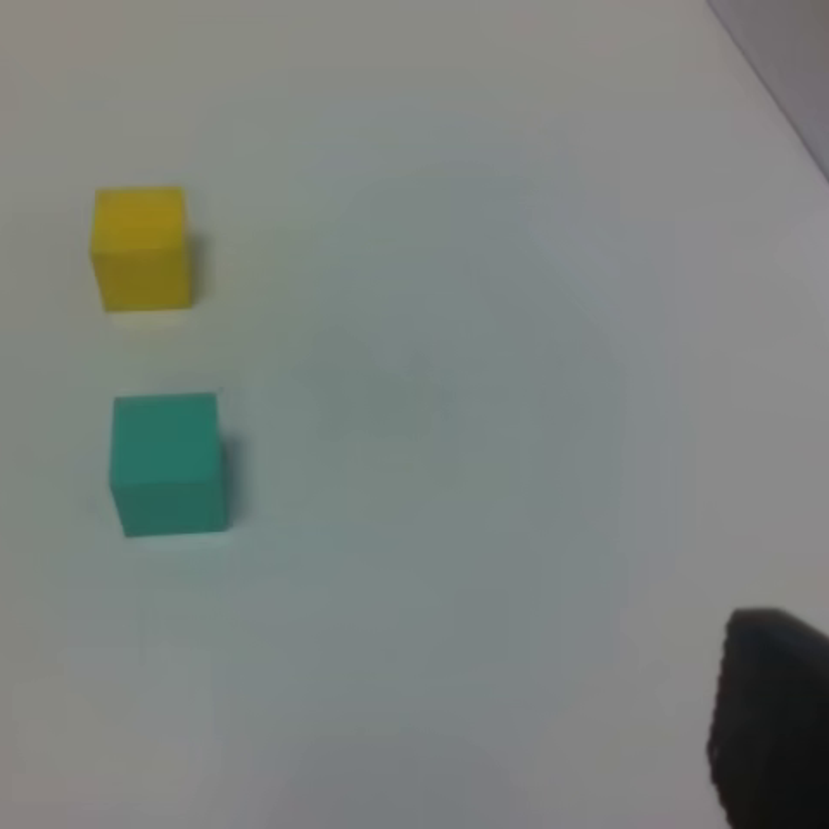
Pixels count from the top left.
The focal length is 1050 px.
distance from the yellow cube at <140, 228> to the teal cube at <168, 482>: 0.13 m.
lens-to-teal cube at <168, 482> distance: 0.37 m.
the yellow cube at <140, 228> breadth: 0.04 m.
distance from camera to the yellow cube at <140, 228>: 0.45 m.
